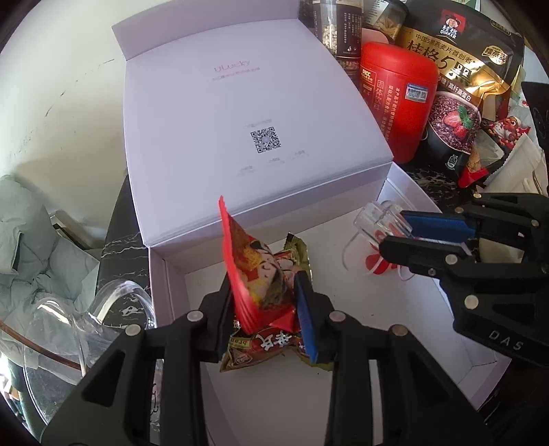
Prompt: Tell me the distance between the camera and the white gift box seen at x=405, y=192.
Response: 16.3 cm

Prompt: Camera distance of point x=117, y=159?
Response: 38.8 cm

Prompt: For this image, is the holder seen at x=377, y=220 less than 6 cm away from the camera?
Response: nope

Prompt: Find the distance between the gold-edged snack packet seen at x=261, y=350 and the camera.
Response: 10.9 cm

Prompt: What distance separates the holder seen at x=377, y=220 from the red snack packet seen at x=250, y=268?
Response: 8.5 cm

